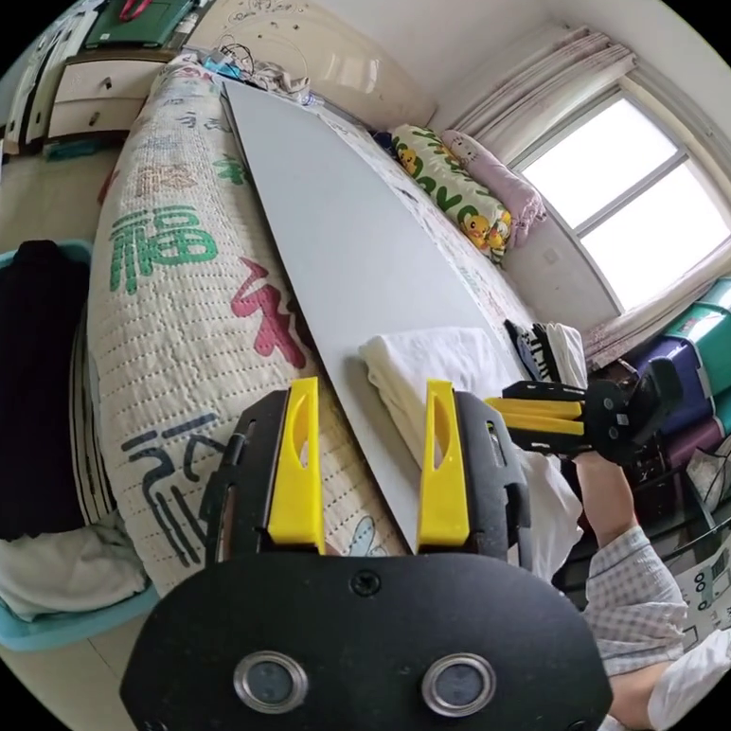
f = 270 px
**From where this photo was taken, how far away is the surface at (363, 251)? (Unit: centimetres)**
44.6 cm

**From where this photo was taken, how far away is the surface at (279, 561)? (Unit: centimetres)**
4.8 cm

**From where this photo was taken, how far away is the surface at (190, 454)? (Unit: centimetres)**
16.1 cm

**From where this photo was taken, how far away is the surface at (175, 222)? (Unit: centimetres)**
24.7 cm

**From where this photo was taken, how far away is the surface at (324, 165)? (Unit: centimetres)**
61.2 cm

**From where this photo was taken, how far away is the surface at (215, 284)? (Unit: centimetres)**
24.1 cm

